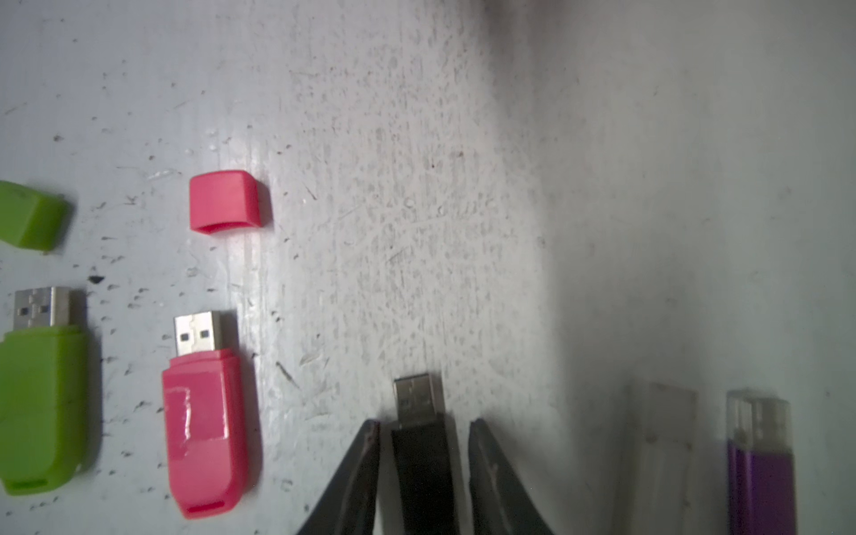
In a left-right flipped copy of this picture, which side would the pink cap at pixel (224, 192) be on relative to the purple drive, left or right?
Right

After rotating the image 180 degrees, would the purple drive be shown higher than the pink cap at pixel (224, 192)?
Yes

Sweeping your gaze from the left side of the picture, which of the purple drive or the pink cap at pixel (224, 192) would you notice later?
The purple drive

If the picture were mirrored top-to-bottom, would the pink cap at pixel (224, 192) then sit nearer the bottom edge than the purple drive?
Yes

